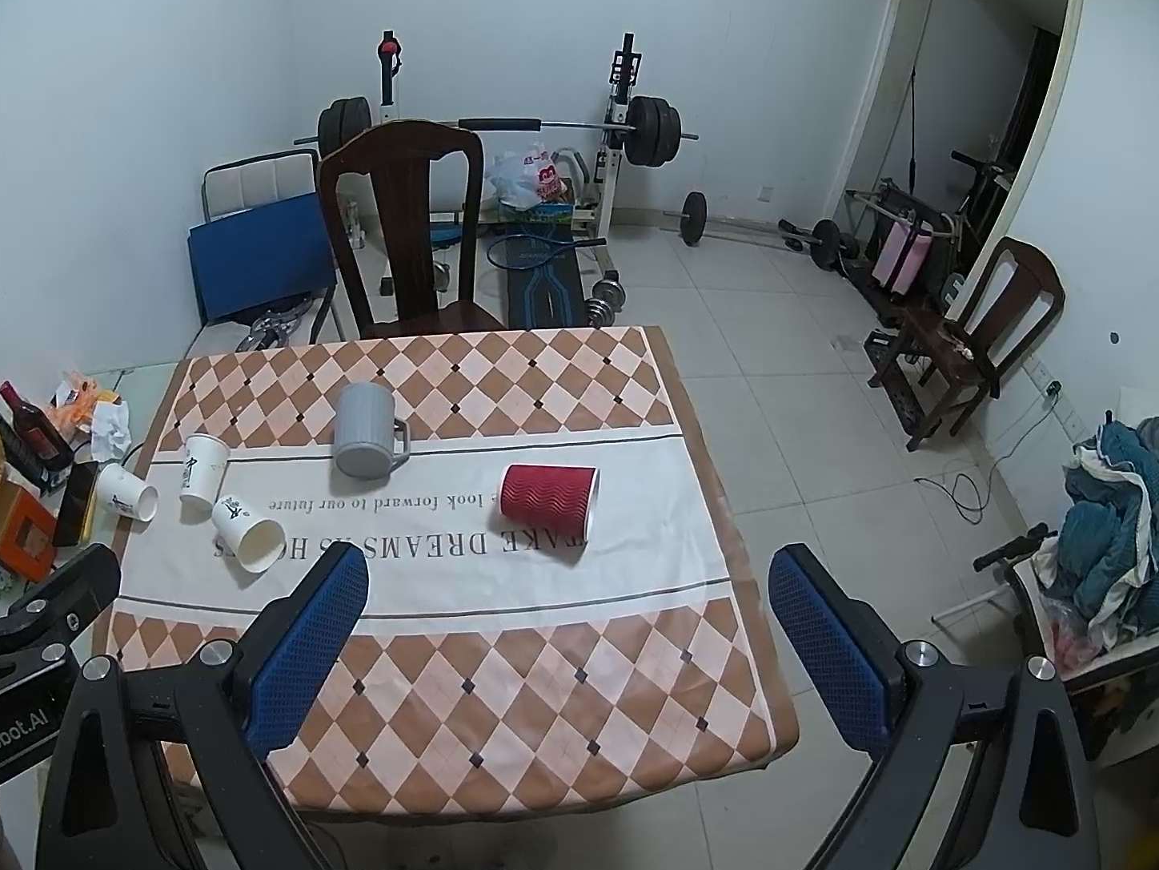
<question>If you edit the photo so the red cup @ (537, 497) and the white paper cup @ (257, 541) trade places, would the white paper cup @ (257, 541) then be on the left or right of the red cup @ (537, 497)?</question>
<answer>right</answer>
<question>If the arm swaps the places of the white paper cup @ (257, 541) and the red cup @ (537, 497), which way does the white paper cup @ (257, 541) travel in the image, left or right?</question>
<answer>right</answer>
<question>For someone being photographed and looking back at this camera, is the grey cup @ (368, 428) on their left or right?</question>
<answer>right</answer>
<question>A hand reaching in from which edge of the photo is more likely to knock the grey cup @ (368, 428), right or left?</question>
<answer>left</answer>
